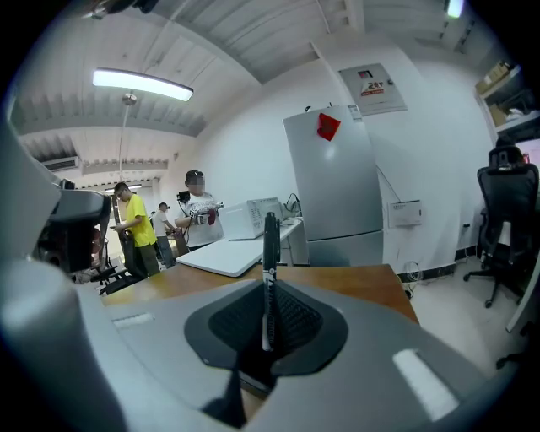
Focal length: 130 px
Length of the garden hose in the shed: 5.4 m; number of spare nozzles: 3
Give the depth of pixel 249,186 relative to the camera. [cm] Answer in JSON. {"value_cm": 177}
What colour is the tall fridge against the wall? Silver-grey
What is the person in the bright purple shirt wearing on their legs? The bright shirt is yellow, with dark trousers.
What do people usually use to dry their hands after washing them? A towel
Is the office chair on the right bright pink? No, the office chair is black.
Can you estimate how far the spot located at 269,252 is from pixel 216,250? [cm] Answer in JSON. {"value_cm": 76}
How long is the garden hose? 5.4 m
